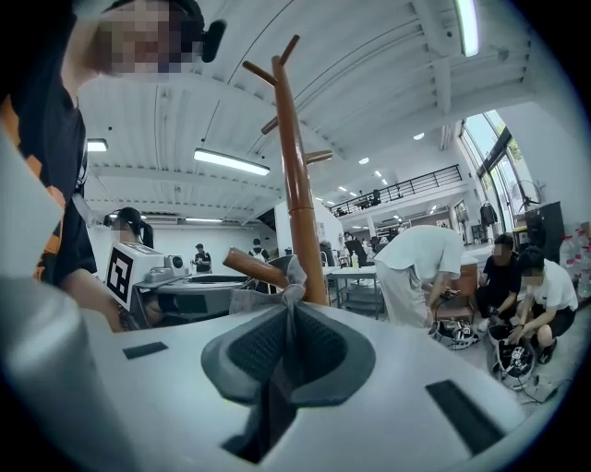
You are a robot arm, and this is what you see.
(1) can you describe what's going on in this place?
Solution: it's a big, bright workshop-like room with white walls, strip lights and a railed upper level at the back. a brown wooden stand with branching arms rises in the middle, and several people are around, some bent over or crouching by gear on the floor at the right.
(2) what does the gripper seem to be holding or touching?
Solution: a thin, greyish, see-through bit of material
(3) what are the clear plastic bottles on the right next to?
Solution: they're stacked by the wall on the far right, next to the people crouching on the floor.
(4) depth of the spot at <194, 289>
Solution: 0.11 m.
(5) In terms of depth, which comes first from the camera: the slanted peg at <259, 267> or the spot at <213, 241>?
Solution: The slanted peg at <259, 267>.
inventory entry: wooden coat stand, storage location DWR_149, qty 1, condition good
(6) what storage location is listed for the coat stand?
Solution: the storage location listed is DWR_149.
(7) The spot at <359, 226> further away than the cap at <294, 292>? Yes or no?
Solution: Yes.
